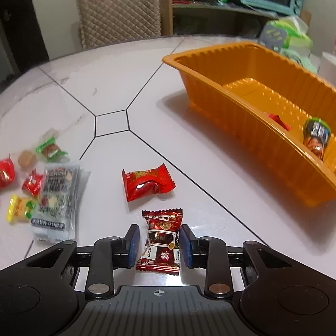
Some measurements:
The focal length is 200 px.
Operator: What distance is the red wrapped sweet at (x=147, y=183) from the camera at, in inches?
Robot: Approximately 7 in.
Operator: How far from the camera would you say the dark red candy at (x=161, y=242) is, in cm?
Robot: 14 cm, roughly.
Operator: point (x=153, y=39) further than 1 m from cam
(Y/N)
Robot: N
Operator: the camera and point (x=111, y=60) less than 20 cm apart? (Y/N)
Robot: N
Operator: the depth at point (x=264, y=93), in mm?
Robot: I'd say 310 mm.
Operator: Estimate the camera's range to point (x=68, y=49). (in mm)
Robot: I'd estimate 1109 mm.
